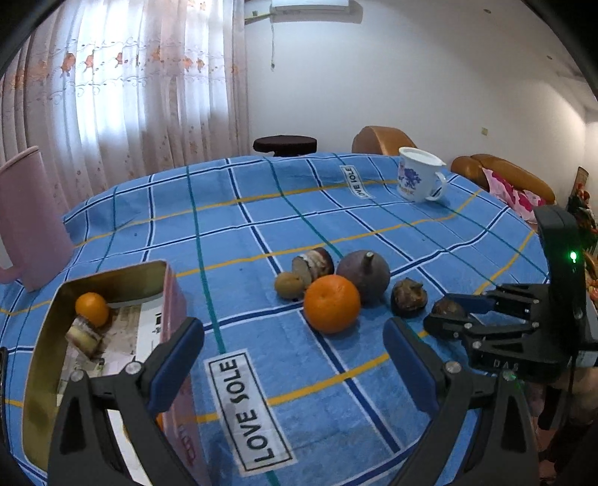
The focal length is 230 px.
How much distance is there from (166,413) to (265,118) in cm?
265.7

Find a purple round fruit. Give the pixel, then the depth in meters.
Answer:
(363,276), 0.186 meters

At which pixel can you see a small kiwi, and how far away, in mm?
(289,285), 204 mm

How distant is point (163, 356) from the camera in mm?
74

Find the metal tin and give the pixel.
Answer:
[37, 359]

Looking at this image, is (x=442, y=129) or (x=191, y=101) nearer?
(x=191, y=101)

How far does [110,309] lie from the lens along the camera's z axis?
0.183 metres

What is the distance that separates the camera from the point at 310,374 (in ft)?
0.497

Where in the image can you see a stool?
(284, 144)

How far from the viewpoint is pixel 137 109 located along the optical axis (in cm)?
84.6

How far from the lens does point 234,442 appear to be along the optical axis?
107mm

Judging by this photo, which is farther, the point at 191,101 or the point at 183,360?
the point at 191,101

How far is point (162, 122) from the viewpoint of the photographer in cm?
101.1

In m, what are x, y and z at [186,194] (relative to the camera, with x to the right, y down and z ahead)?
(-0.184, -0.107, 0.358)

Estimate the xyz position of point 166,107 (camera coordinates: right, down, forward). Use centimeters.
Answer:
(-75.9, -89.6, 100.6)

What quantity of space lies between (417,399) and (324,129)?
8.479 feet

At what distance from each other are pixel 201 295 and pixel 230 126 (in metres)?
2.139

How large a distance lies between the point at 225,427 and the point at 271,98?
2.667m

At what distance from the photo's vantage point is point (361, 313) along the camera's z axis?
199 millimetres

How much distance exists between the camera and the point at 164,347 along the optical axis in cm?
8.0
